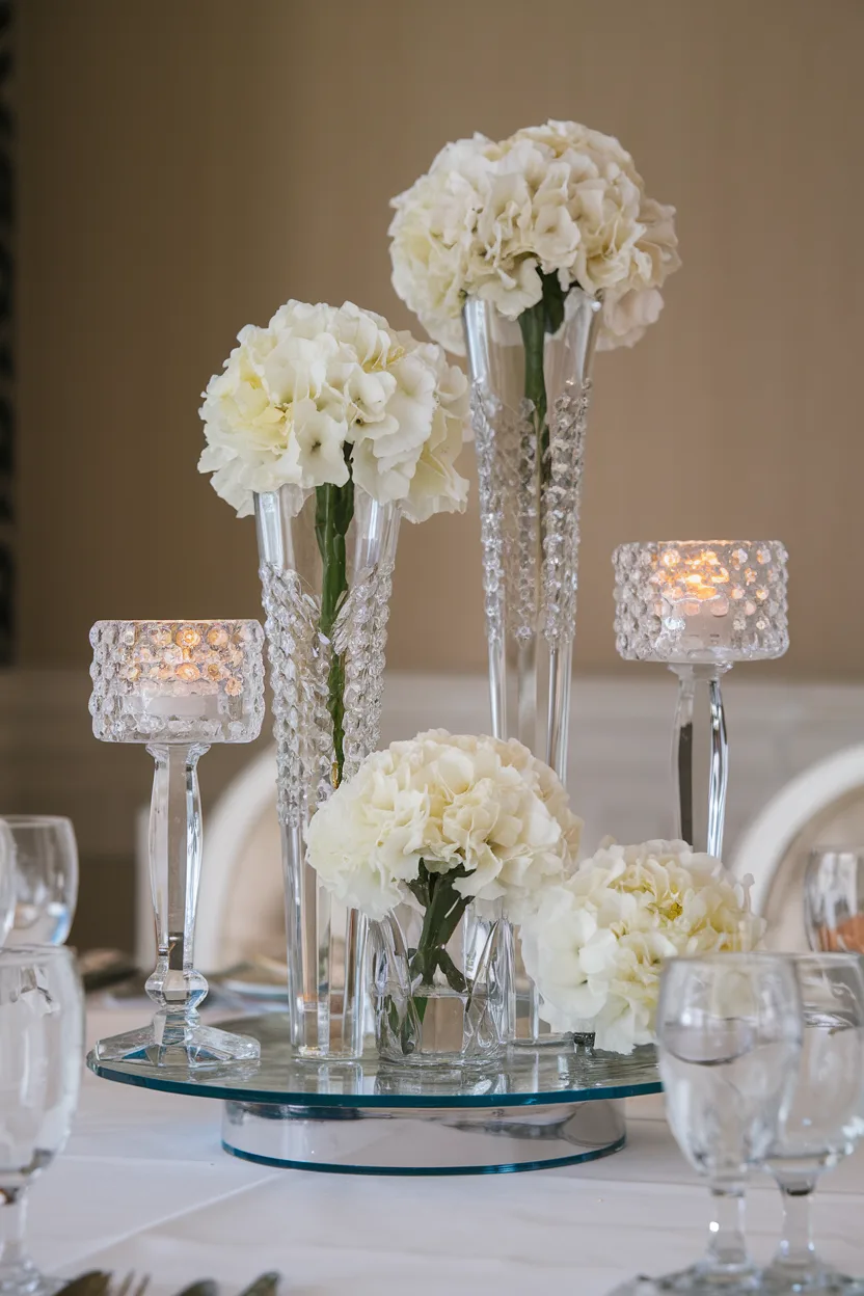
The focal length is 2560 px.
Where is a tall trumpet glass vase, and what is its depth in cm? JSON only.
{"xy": [530, 521], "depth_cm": 162.8}
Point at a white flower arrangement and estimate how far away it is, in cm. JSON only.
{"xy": [533, 234], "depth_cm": 156.7}
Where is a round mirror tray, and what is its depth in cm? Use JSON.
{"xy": [409, 1106], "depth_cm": 137.6}
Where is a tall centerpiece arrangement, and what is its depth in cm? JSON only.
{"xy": [533, 349], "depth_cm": 161.5}
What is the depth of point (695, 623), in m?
1.58
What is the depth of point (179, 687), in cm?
148.5
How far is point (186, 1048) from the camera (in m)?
1.49
